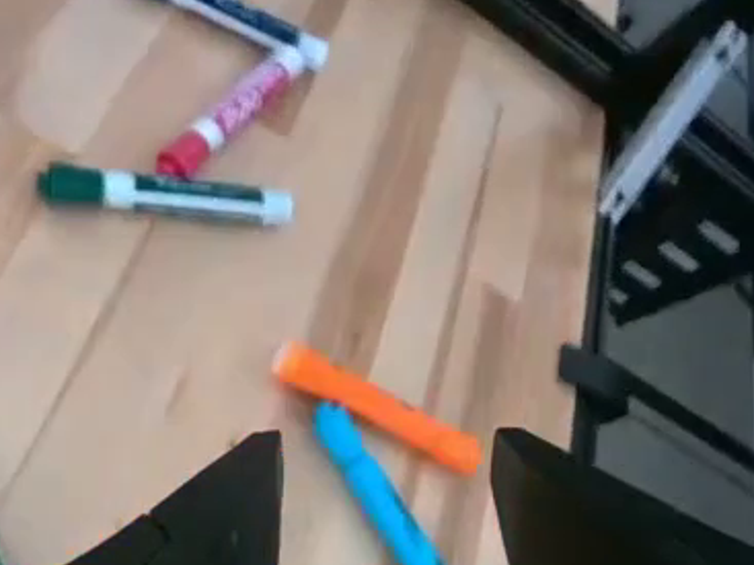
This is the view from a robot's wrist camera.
With image rows numbered from the top starting at zero, is the row number of the orange marker at 303,368 larger than that of the red marker at 272,77?
Yes.
If this image were rotated 180 degrees, which side of the red marker at 272,77 would the gripper be on, right or left?
Left.
